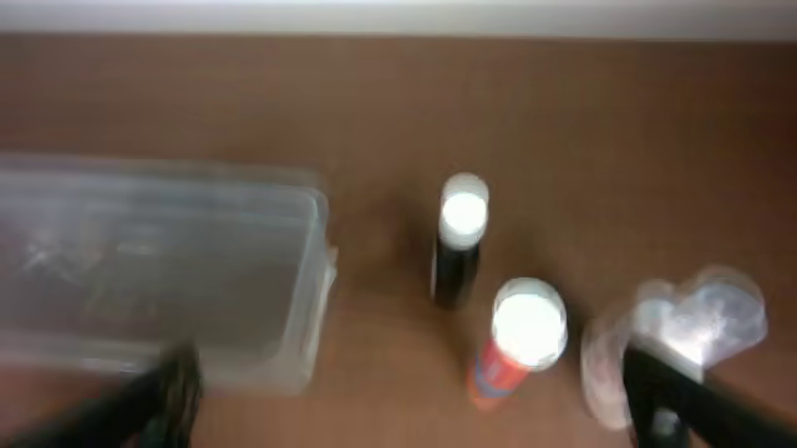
Horizontally in the frame, is the hand to the right or left of the black bottle at (460, 254)? -> left
In this photo, is the orange bottle at (523, 329) on the right or the left side of the gripper? -> right
Moving the black bottle at (460, 254) toward the orange bottle at (523, 329): up or down, as seen in the picture? -> down
